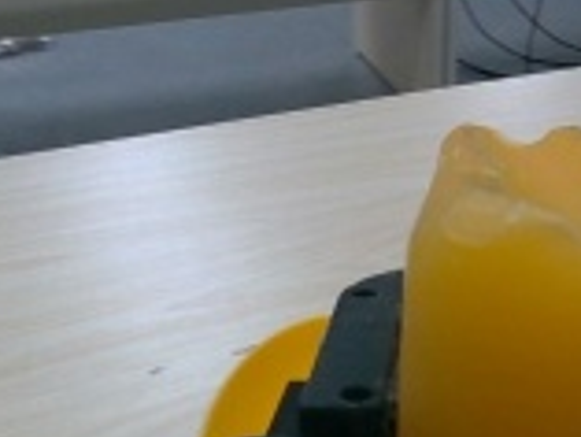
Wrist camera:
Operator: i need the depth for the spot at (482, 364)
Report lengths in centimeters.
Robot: 7 centimeters
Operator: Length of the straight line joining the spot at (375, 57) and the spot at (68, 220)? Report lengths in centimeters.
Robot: 203 centimeters
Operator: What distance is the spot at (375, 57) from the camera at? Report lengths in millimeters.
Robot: 2356 millimeters
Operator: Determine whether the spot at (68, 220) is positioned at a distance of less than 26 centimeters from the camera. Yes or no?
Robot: no
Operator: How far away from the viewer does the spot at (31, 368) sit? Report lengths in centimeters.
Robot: 32 centimeters
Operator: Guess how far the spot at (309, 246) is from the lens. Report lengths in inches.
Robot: 15 inches
